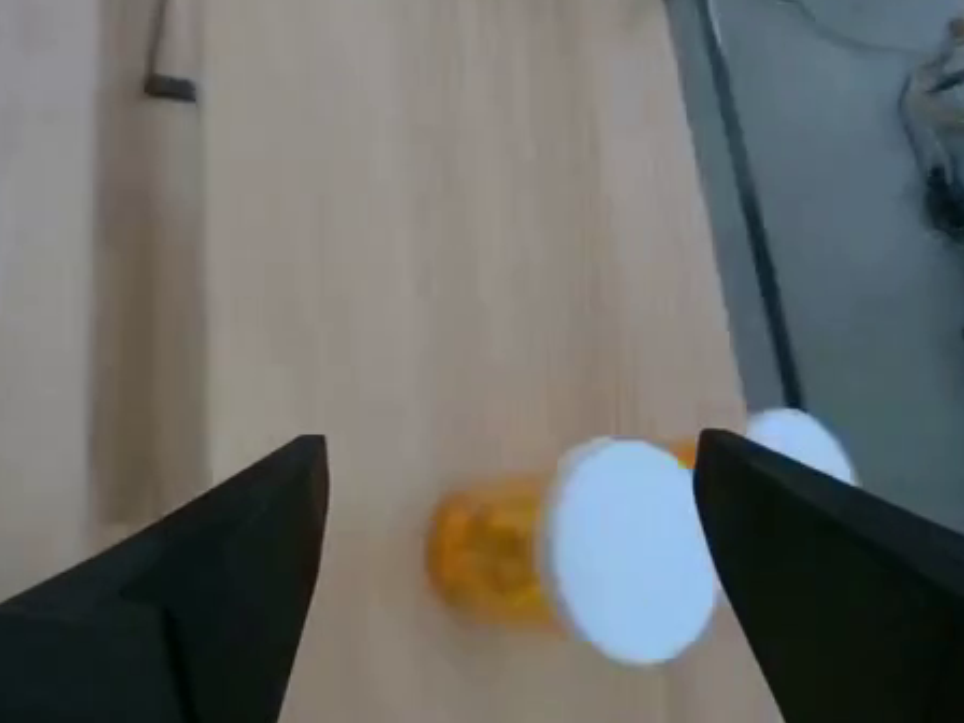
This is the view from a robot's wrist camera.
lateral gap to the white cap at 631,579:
Right by 27 mm
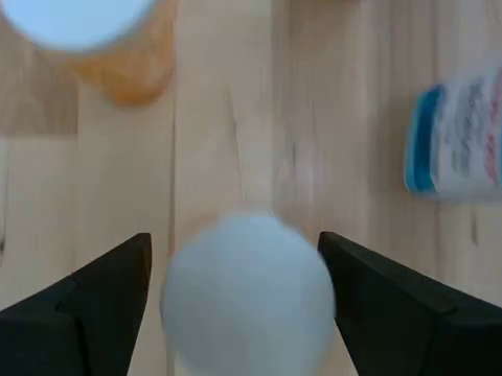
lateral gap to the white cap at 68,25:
Left by 44 mm
